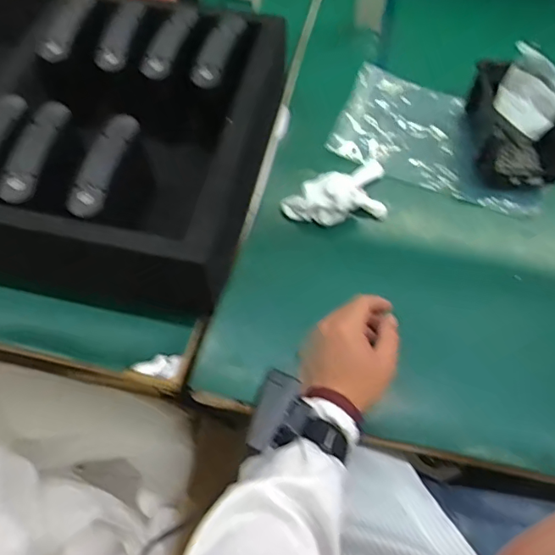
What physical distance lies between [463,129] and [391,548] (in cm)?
54.2

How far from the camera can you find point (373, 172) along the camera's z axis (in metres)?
0.638

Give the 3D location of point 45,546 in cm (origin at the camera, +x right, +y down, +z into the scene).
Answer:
(-32.4, 37.6, 72.6)

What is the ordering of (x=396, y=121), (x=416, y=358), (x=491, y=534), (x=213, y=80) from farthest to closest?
(x=396, y=121)
(x=416, y=358)
(x=213, y=80)
(x=491, y=534)

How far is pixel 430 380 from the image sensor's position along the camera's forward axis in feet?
2.000

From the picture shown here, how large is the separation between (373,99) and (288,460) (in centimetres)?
52.4

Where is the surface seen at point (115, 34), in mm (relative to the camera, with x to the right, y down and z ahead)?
(-190, -286, 591)

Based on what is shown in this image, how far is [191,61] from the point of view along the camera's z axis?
0.572m

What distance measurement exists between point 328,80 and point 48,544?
2.751 ft

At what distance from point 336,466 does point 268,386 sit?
0.279ft

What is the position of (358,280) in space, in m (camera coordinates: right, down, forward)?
(0.109, 0.004, 0.671)

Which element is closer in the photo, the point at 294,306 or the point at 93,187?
the point at 93,187

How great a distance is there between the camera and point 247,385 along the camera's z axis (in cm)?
52.1

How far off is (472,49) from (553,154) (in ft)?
2.368

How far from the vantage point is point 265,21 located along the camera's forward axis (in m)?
0.616

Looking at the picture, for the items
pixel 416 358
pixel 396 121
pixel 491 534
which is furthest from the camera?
pixel 396 121

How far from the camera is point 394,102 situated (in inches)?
27.85

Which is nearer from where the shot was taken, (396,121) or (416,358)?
(416,358)

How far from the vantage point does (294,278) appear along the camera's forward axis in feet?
2.407

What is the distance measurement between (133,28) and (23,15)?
0.187 metres

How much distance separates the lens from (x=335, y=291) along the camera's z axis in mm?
703

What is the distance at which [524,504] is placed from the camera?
19.71 inches

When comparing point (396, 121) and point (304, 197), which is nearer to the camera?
point (304, 197)
